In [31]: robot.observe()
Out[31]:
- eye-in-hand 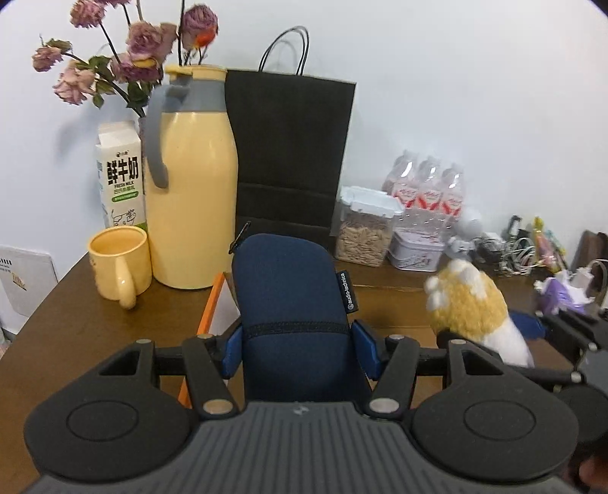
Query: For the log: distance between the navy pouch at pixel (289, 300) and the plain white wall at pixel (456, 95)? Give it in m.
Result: 0.634 m
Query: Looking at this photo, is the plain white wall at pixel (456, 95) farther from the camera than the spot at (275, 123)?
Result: Yes
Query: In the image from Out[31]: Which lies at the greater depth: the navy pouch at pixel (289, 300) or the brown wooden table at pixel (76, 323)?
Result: The brown wooden table
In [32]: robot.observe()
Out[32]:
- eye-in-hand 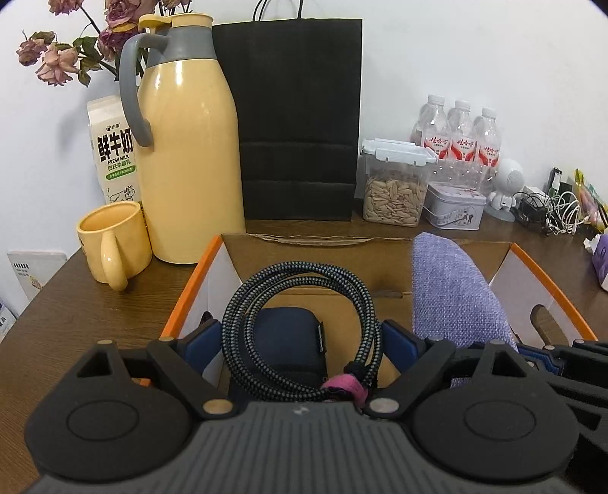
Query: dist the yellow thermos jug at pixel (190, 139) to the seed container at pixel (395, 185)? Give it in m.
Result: 0.301 m
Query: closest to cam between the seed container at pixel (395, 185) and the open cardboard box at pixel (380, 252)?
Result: The open cardboard box
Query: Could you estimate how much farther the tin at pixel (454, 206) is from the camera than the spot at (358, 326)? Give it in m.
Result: 0.165 m
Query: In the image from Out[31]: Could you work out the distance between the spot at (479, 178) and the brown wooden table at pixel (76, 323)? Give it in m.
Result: 0.860 m
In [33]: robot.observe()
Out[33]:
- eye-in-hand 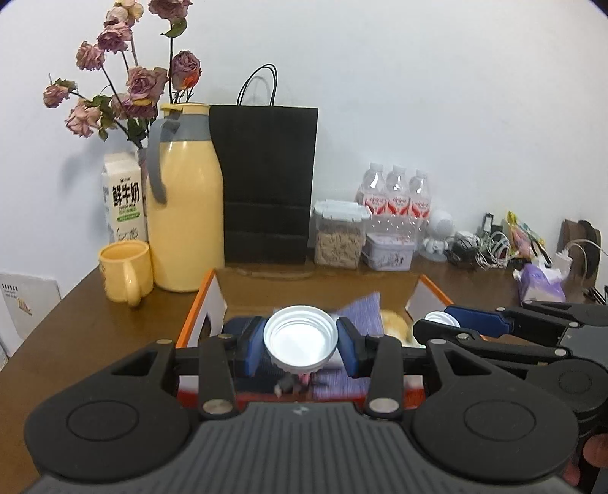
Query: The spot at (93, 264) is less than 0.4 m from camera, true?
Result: No
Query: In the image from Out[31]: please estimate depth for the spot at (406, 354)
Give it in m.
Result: 0.086 m
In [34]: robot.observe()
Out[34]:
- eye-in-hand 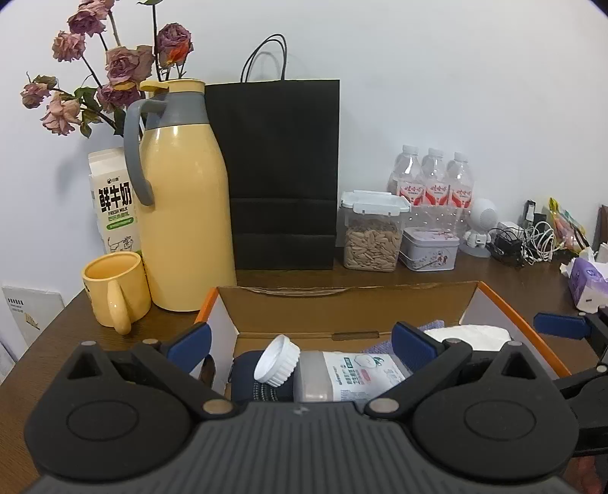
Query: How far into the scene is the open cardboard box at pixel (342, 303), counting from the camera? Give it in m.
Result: 0.313 m
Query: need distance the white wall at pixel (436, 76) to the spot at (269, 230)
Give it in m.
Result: 0.487 m
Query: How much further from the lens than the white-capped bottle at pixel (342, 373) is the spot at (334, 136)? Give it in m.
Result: 0.239 m
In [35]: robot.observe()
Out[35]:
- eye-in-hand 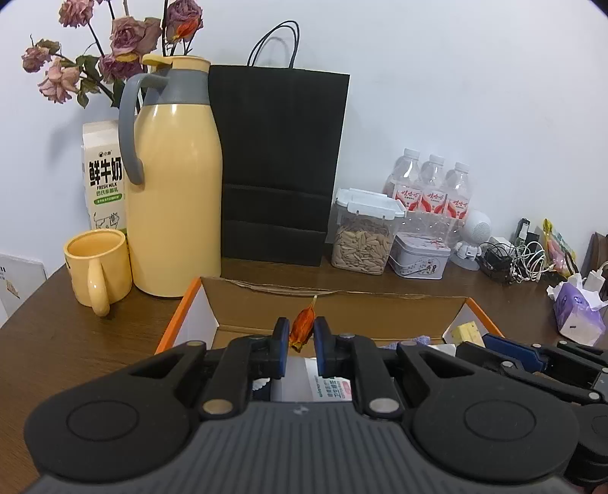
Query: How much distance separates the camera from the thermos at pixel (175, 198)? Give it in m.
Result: 0.305 m
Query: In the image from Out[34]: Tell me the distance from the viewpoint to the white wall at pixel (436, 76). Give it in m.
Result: 0.473 m
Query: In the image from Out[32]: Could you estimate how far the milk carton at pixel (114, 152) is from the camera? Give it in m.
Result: 0.344 m
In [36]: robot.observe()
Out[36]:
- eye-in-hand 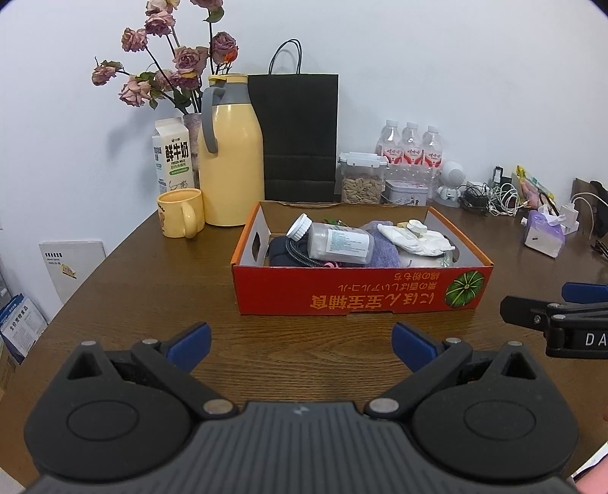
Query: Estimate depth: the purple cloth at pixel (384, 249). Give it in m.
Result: 0.373 m
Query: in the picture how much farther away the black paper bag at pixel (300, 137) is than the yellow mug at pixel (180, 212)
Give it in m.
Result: 0.130 m
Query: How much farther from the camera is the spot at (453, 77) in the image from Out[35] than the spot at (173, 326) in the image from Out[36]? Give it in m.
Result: 0.145 m
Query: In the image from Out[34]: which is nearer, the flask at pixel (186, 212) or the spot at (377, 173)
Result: The flask at pixel (186, 212)
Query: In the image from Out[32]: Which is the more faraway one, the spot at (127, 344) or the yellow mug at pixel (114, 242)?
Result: The yellow mug at pixel (114, 242)
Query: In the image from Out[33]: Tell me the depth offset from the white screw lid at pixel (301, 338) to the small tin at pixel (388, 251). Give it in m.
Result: 0.459 m
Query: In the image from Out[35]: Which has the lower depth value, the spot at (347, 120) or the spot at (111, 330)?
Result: The spot at (111, 330)
